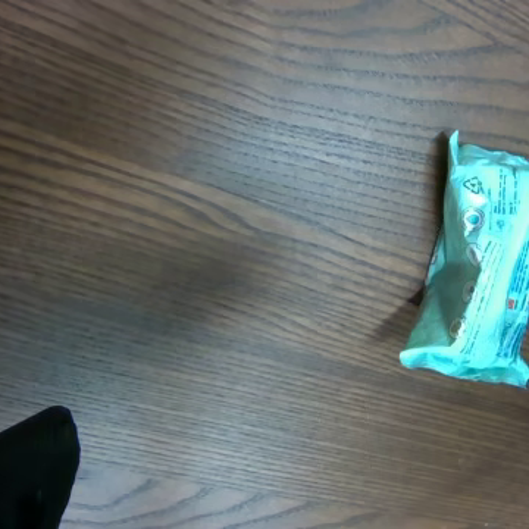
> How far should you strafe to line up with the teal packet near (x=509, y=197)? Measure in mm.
96 mm to the right
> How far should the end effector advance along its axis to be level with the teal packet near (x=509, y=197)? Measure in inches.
About 6.3 in
